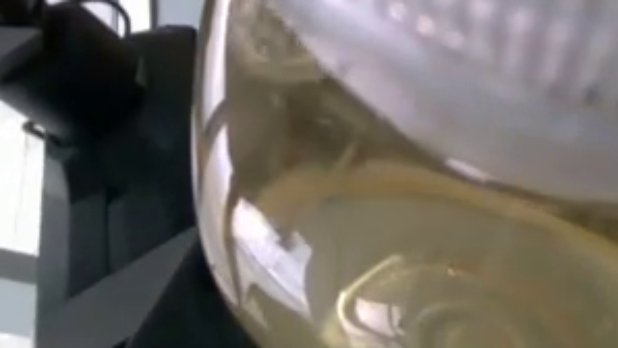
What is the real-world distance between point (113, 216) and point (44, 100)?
96 mm

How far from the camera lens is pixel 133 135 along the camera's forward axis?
55.2 centimetres

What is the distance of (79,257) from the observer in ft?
1.727

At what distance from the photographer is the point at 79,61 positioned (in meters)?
0.525

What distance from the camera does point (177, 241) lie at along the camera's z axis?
47.5 centimetres

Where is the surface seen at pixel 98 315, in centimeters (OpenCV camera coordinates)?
(-13.2, 9.1, 48.4)

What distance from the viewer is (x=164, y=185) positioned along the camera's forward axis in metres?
0.511

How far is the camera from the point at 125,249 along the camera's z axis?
0.504 meters

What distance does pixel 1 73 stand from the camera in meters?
0.495

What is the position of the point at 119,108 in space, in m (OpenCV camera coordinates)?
(-0.142, -0.052, 0.559)

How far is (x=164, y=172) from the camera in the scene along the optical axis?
0.517 m

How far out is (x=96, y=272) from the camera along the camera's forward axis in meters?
0.510

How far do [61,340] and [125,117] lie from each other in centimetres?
17.1

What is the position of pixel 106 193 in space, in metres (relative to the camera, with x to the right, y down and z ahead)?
(-0.145, 0.013, 0.544)
